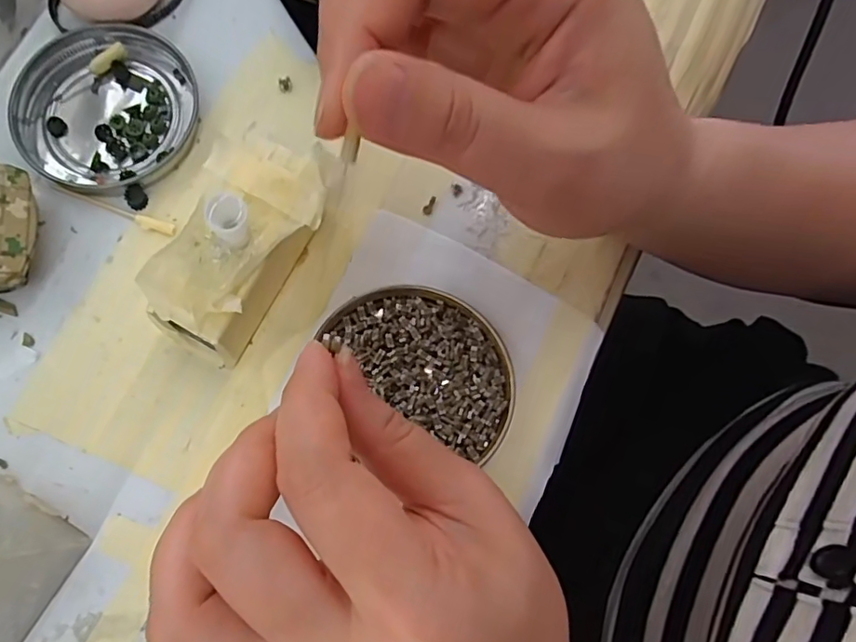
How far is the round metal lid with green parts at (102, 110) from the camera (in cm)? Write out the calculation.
Endpoints: (7, 110), (199, 110)
Real span ≈ 8.4 cm
Span in pixels = 199 − 7 = 192 px
Focal length ≈ 560 px
Depth = focal length × real span / span in pixels = 560 × 8.4 / 192 = 24.5 cm
